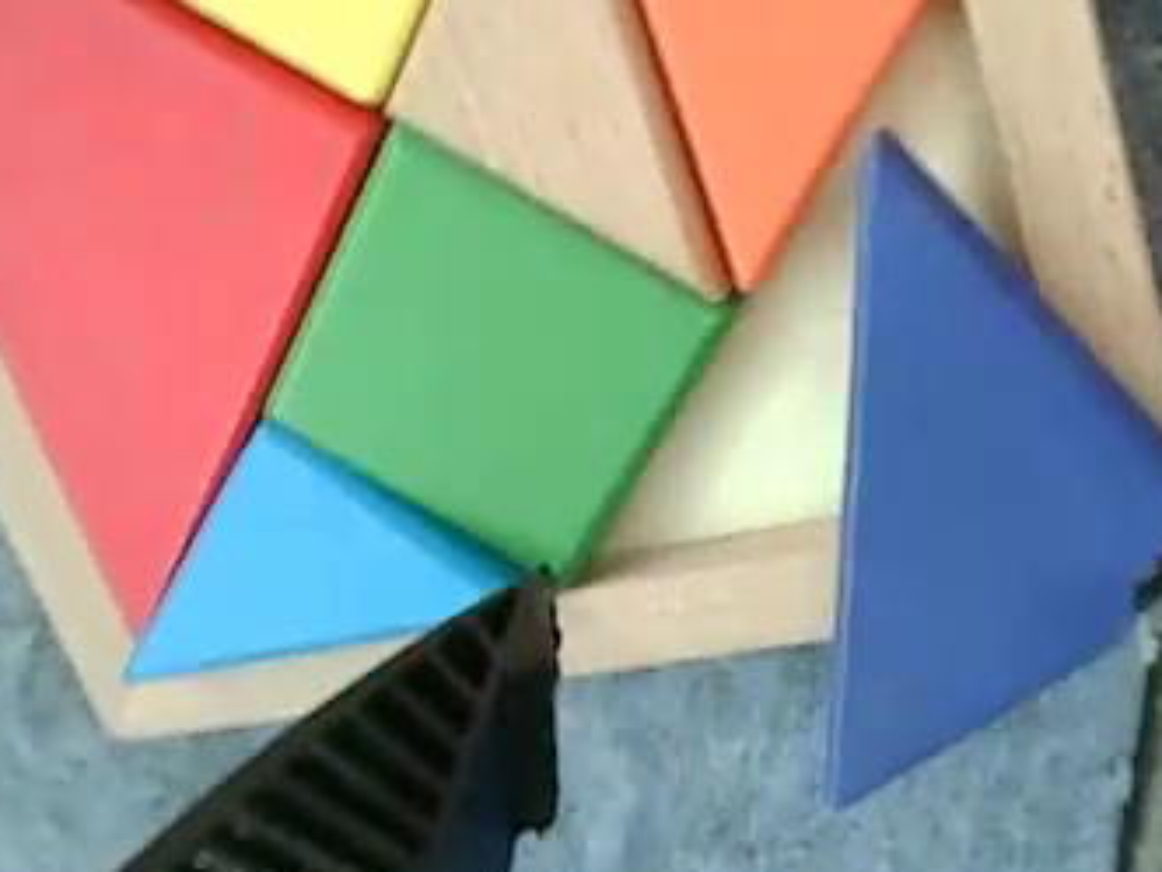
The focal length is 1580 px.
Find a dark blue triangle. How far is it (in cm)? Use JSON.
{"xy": [1016, 495], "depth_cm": 12.9}
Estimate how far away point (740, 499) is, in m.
0.157
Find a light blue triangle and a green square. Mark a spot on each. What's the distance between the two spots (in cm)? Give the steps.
Light blue triangle: at (309, 558), depth ≈ 15.8 cm
Green square: at (488, 358), depth ≈ 14.7 cm
Difference across the image ≈ 2.7 cm
Depth difference = 15.8 − 14.7 = 1.1 cm
Distance = √(difference across the image² + depth difference²) = √(2.7² + 1.1²) = 2.9 cm
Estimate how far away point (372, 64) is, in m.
0.139
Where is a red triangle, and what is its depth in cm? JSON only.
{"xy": [138, 183], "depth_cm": 14.9}
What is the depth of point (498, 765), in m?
0.113
